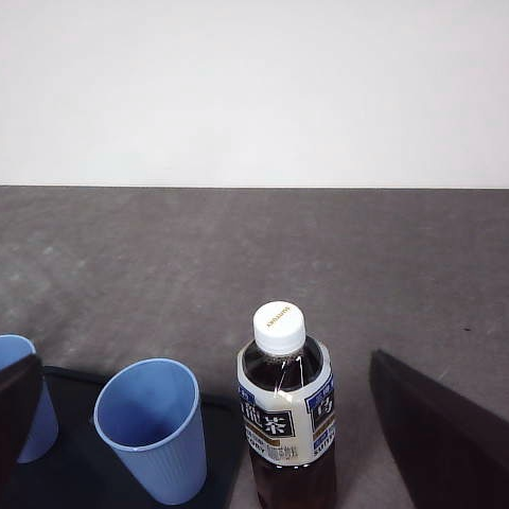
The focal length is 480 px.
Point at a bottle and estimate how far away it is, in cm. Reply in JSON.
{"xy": [285, 379], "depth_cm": 28.7}
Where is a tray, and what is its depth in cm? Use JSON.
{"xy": [81, 474], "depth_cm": 44.2}
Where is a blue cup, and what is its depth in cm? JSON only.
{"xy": [146, 413], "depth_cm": 42.2}
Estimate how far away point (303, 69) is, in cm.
67.3
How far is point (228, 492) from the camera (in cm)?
41.2
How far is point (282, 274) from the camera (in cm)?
62.2
